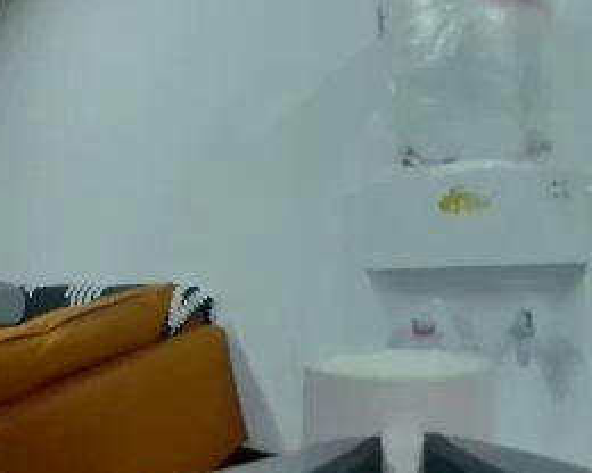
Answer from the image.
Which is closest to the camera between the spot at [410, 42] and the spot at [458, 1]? the spot at [458, 1]
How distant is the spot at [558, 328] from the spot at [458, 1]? 16.1 inches
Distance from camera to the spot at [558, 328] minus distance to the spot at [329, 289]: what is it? -21.7 inches
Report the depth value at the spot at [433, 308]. 14.2 inches
